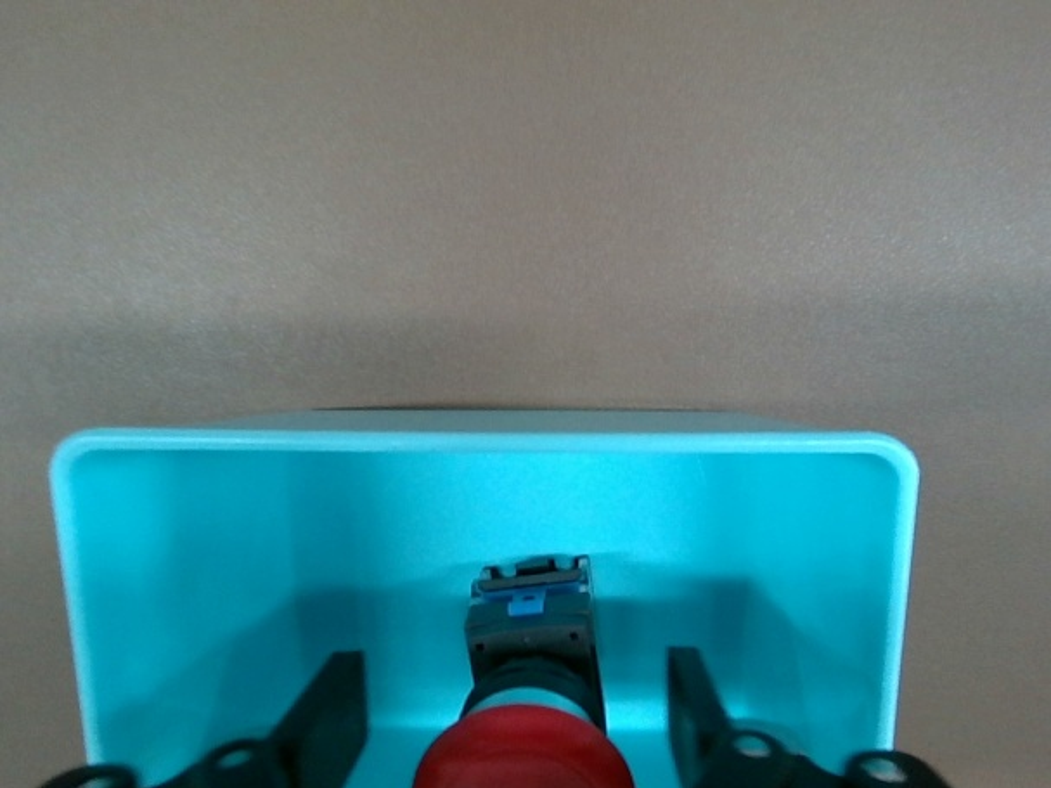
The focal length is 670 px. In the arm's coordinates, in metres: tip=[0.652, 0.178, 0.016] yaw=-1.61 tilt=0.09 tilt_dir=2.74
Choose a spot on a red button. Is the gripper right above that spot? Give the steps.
Red button: at (516, 766)
Spot straight below the gripper: (525, 630)
Offset right in the image ~ 0.005 m
Offset up in the image ~ 0.017 m, ignoring height (the point only appears below the landing spot because of the viewpoint)
Image right, in the arm's axes = (cos(yaw), sin(yaw)) = (cos(-1.61), sin(-1.61)) = (-0.039, -0.999)
Image up, in the arm's axes = (-sin(yaw), cos(yaw)) = (0.999, -0.039)
Move = offset right * image right + offset up * image up = 0.005 * (-0.039, -0.999) + 0.017 * (0.999, -0.039) = (0.017, -0.006) m
Target = tip + move = (0.652, 0.178) + (0.017, -0.006) = (0.669, 0.172) m
Distance to move = sqrt(0.017**2 + (-0.006)**2) = 0.018 m
Lined up (within 0.02 m)? 0.018 < 0.02, so yes
